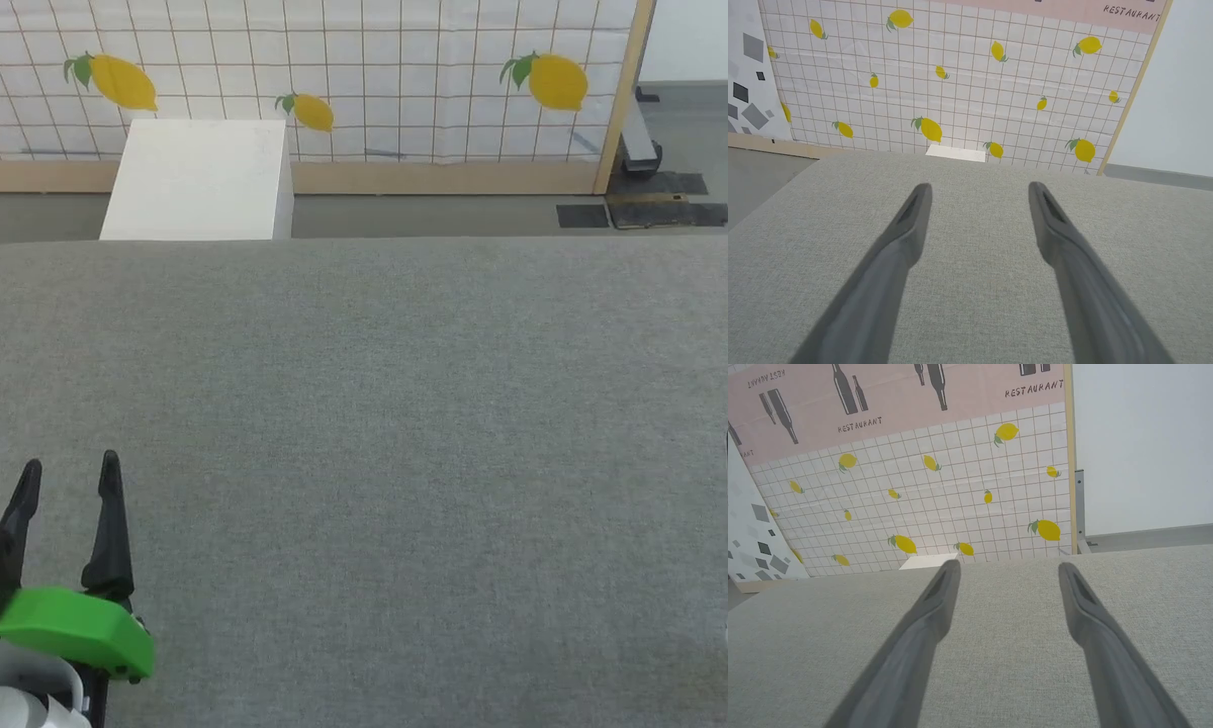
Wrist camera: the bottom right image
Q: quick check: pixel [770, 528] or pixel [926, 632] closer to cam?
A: Pixel [926, 632]
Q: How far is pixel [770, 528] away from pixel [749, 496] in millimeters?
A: Approximately 152 millimetres
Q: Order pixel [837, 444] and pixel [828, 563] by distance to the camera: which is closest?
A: Pixel [837, 444]
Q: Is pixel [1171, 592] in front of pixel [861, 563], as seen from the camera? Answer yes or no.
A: Yes
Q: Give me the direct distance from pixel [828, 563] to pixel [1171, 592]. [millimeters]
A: Approximately 1315 millimetres
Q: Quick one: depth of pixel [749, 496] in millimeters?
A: Approximately 1150 millimetres
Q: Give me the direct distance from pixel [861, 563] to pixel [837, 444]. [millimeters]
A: Approximately 510 millimetres
